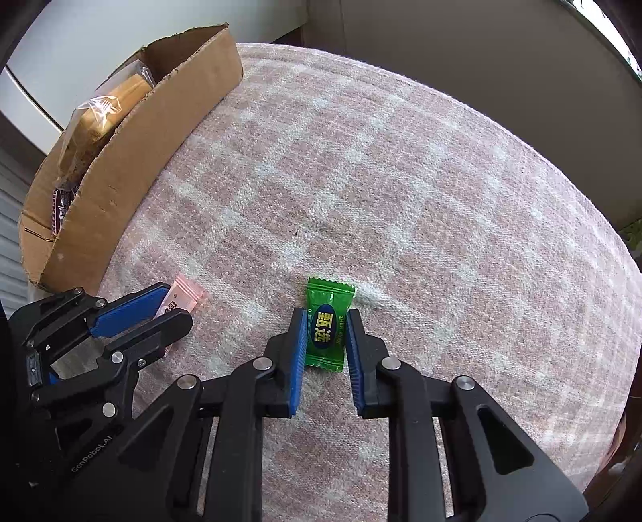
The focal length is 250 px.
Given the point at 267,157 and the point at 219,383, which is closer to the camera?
the point at 219,383

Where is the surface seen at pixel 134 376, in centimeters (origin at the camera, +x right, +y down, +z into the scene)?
(-9.0, 5.8, 8.2)

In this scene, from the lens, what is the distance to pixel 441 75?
1.378 ft

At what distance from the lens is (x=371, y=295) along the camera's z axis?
0.130 meters

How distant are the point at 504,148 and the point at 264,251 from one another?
0.209 m

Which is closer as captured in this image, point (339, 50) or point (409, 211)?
point (409, 211)

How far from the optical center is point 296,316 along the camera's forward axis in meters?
0.109

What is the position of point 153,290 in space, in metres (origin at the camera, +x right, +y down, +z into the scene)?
(-0.102, 0.022, 0.124)

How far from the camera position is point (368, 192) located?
0.147 metres

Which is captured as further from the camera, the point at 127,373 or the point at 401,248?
the point at 401,248

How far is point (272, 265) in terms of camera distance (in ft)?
0.449

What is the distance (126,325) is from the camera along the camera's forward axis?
0.346ft

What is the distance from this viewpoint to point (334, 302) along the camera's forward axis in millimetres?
121

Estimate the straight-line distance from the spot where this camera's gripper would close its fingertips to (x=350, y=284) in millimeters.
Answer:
25

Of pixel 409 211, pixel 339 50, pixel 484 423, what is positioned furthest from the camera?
pixel 339 50

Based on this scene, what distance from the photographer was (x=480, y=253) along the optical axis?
13.3 cm

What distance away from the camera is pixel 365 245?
0.453 ft

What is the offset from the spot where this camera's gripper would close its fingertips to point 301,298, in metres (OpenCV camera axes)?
(-0.013, -0.013, 0.002)

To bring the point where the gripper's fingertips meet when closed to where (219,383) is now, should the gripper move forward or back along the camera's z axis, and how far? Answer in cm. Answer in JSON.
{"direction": "back", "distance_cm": 5.9}

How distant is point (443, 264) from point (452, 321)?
1.33 inches

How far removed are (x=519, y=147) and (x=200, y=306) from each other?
0.925 feet

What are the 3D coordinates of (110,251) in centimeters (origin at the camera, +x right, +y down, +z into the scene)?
(-16.3, -0.2, 13.8)

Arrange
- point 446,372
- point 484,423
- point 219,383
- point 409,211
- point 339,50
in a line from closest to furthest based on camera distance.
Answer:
point 484,423, point 219,383, point 446,372, point 409,211, point 339,50

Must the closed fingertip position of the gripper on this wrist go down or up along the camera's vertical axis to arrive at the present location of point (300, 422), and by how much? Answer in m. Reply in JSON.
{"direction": "down", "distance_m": 0.053}

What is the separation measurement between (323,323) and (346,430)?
0.063 m

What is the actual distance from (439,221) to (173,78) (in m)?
0.205
